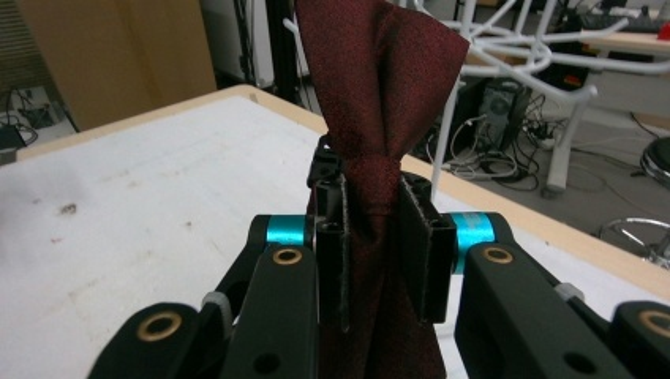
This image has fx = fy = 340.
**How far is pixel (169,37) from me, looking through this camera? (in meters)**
1.731 m

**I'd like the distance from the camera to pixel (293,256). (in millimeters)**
71 mm

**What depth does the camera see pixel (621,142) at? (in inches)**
70.3 in

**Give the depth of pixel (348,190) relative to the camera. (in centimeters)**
10.9 cm

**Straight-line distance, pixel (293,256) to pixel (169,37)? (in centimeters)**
201.4 cm

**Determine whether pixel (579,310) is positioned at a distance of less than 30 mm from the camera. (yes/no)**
No

